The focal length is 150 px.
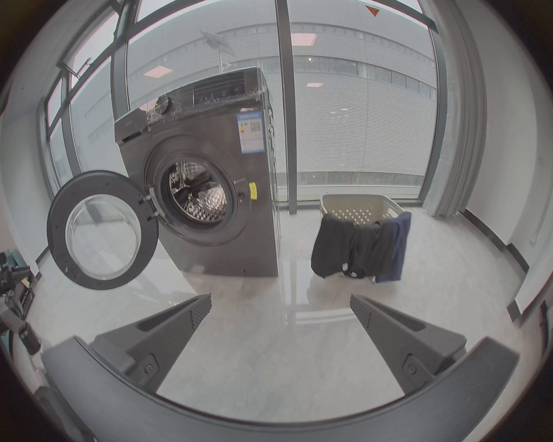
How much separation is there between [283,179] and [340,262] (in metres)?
0.838

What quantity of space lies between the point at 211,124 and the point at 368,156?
1265 millimetres

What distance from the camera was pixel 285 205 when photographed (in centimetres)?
129.8

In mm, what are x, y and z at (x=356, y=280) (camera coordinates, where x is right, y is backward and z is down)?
(407, -680, 301)

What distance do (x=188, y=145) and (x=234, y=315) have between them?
0.680m

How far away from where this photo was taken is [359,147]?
1076mm

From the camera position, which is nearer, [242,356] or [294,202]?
[242,356]

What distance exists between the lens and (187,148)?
15.67 inches

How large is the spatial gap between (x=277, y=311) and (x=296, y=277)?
0.670ft

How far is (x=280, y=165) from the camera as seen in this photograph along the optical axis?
3.709 feet

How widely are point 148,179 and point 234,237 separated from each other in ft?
1.376

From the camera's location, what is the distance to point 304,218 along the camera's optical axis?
1.194 meters

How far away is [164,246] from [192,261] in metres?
0.169

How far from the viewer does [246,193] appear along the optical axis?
1.575 ft

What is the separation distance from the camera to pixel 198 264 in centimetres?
70.4

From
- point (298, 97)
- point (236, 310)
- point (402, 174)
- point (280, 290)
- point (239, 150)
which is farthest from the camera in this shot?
point (402, 174)

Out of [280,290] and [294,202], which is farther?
[294,202]

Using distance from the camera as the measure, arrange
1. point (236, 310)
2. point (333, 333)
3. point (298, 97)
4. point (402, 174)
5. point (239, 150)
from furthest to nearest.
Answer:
point (402, 174) → point (298, 97) → point (236, 310) → point (333, 333) → point (239, 150)

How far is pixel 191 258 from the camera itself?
0.683m

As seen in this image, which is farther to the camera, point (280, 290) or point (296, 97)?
point (296, 97)

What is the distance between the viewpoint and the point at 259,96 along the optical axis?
1.024 ft

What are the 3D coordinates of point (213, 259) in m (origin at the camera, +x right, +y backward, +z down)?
(-0.301, -0.673, 0.184)

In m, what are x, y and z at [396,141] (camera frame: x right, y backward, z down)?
(1.058, -1.010, -0.708)
